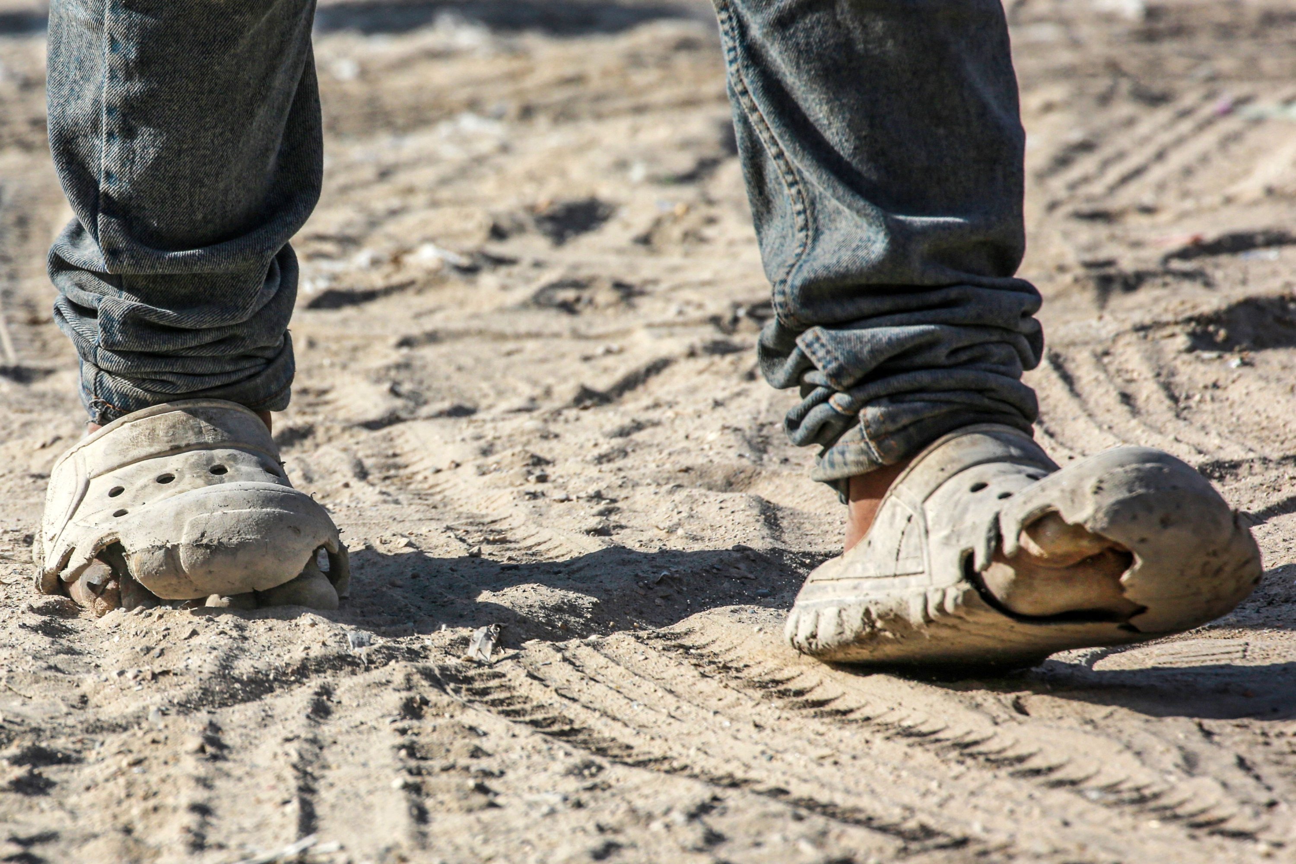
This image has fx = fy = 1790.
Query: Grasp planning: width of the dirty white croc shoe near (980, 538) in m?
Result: 0.114 meters
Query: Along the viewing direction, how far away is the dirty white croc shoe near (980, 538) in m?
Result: 0.882 meters
